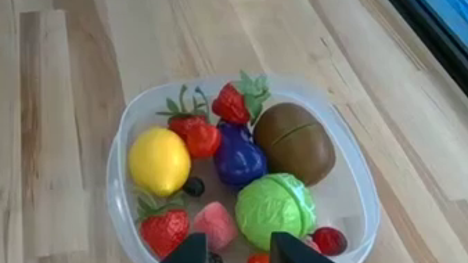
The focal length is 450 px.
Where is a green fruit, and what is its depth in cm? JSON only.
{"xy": [274, 208], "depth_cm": 28.7}
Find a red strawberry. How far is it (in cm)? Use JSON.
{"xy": [164, 227], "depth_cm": 28.9}
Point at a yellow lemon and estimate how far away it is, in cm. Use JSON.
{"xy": [158, 152], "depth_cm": 30.5}
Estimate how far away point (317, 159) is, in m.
0.311
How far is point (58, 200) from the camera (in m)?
0.328
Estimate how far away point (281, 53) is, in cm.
45.1
